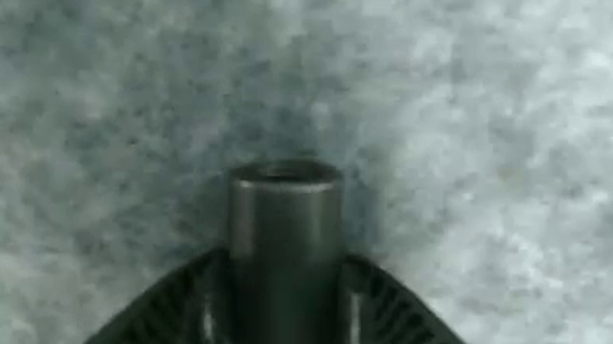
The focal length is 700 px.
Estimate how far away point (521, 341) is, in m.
0.12
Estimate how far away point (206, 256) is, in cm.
11.3
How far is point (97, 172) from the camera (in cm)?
11.7
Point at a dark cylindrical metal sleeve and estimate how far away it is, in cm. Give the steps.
Pixel: (285, 221)
Edge pixels: (231, 279), (338, 279)
Apparent size = 338 − 231 = 107 px
Physical size ≈ 1.6 cm
Depth = focal length × physical size ÷ apparent size = 700 × 1.6 ÷ 107 = 10.5 cm
